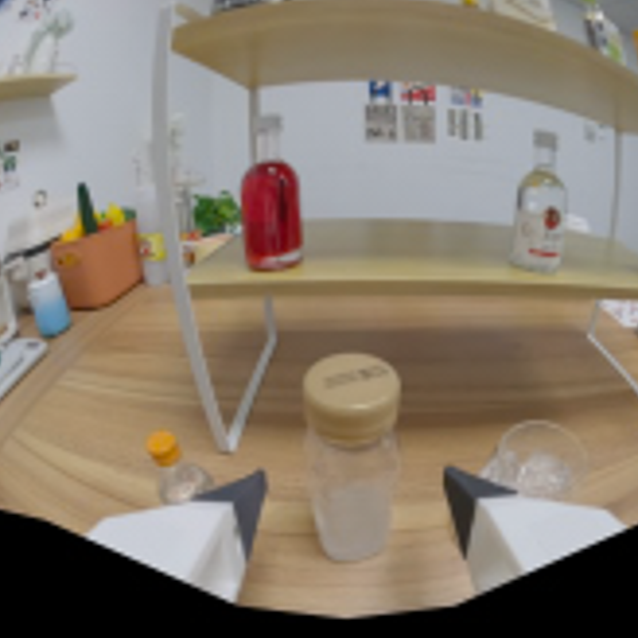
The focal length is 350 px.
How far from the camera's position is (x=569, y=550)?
0.047 metres

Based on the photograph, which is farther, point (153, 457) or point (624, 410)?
point (624, 410)

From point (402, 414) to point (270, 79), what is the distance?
0.360 m

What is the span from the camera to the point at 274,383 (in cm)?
37.2

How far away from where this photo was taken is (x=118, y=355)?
1.419 ft

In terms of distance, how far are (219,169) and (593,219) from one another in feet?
8.431

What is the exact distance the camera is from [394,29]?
5.77 inches

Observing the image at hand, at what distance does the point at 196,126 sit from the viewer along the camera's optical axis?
5.258ft

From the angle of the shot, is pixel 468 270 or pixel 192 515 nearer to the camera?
pixel 192 515

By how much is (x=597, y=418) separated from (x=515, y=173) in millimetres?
1994

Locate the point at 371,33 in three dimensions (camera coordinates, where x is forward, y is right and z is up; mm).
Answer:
(156, 29, 183)

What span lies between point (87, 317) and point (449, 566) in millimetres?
694

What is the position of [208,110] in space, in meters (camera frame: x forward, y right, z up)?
(1.695, -0.698, 1.248)

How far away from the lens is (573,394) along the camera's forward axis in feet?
0.983

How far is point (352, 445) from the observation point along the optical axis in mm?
130

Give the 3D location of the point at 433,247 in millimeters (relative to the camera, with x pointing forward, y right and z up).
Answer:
(254, 90, 57)

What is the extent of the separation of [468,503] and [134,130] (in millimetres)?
1525

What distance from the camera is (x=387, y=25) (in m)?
0.141

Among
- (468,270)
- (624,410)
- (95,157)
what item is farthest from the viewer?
(95,157)

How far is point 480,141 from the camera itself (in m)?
1.662

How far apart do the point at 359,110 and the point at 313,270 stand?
188.6 centimetres

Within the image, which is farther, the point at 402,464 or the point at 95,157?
the point at 95,157

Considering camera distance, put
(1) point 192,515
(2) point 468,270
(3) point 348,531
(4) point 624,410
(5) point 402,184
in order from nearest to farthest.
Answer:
(1) point 192,515 → (3) point 348,531 → (2) point 468,270 → (4) point 624,410 → (5) point 402,184
